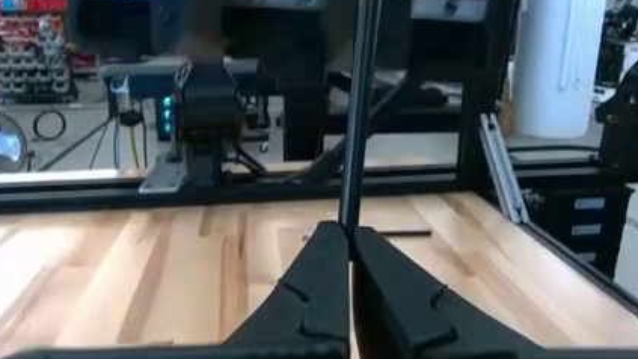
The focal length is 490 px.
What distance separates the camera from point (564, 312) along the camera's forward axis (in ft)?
1.312

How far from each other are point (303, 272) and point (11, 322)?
0.400m

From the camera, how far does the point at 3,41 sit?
162.60 inches

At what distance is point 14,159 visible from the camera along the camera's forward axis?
2791mm

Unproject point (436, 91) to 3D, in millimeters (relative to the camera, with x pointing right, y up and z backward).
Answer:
(218, 164, -907)

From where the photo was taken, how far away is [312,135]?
0.966 meters

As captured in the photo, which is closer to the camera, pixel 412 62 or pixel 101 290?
pixel 412 62

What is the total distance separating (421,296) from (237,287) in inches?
15.12

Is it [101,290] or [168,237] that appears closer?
[101,290]

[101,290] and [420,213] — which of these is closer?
[101,290]

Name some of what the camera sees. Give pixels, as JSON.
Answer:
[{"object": "thin dark makeup stick", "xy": [361, 52]}]

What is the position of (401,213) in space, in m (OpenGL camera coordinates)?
(0.101, -0.041, -0.602)

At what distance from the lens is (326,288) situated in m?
0.075

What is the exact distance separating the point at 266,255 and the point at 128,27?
1.057 ft

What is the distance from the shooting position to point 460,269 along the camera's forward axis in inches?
18.51

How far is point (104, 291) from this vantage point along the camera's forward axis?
0.429 metres

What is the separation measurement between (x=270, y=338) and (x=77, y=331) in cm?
37.4

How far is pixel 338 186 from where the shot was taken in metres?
0.643
